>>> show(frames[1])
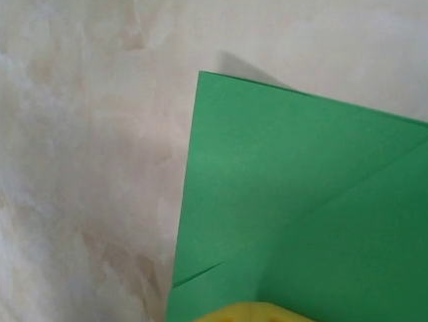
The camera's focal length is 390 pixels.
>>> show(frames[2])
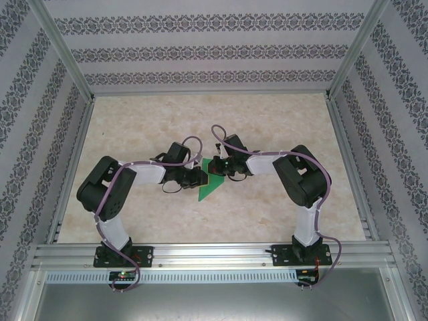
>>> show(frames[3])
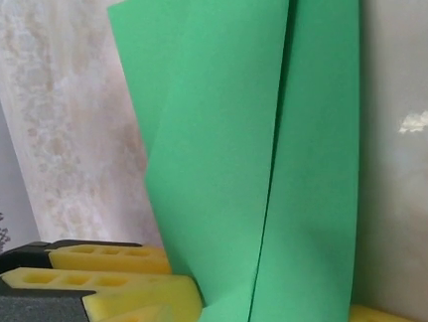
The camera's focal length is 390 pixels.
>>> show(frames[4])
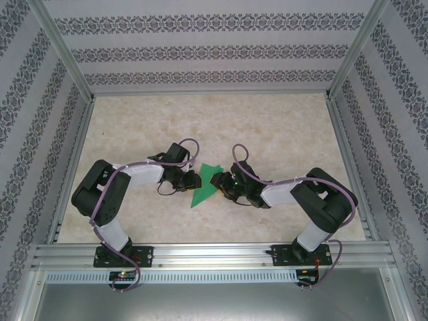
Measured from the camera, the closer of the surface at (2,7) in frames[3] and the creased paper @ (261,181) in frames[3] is the creased paper @ (261,181) in frames[3].
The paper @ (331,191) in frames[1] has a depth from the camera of 75 millimeters.
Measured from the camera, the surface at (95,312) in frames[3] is 107 millimeters away.
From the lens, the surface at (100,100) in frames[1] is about 139 millimeters away.
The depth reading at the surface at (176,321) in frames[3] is 114 millimeters.
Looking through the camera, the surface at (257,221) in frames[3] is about 99 millimeters away.
